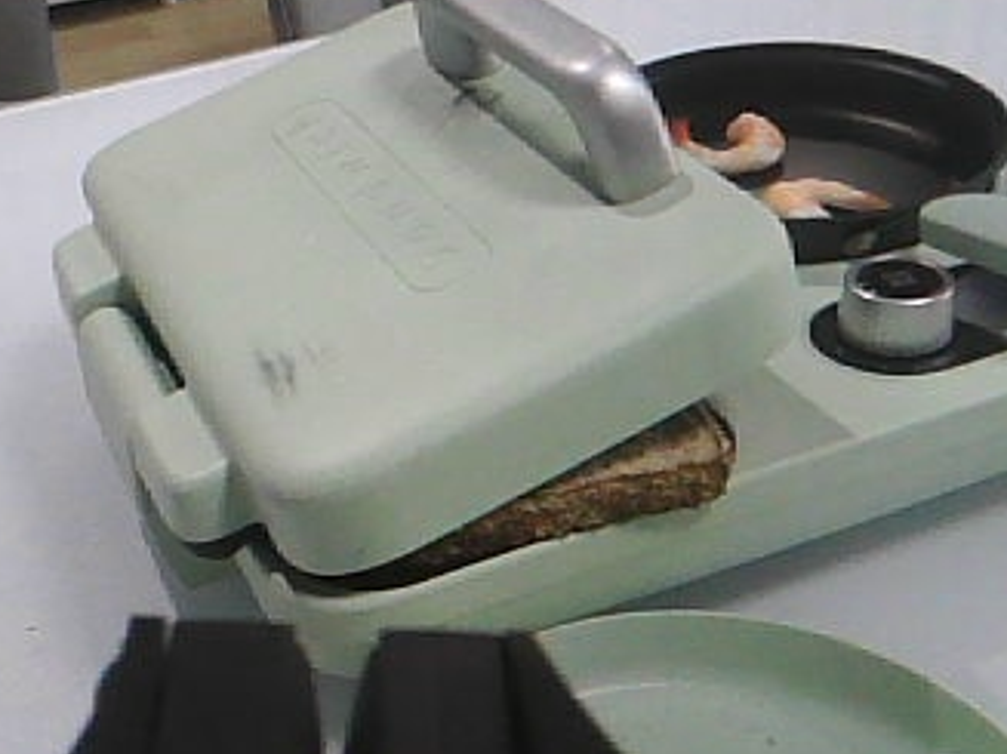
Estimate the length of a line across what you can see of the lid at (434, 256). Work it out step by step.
True span ≈ 18.1 cm
Edges: (117, 429), (663, 132)
Span in the image = √((663 - 117)² + (429 - 132)²) = 622 px
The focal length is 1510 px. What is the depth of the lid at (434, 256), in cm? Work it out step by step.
Distance from the camera = focal length · true span / span in the image = 1510 · 18.1 / 622 = 43.9 cm
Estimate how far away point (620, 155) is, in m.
0.426
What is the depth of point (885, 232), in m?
0.514
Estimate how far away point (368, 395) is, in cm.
40.4
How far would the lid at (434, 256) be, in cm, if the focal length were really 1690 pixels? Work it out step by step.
Distance from the camera = focal length · true span / span in the image = 1690 · 18.1 / 622 = 49.2 cm
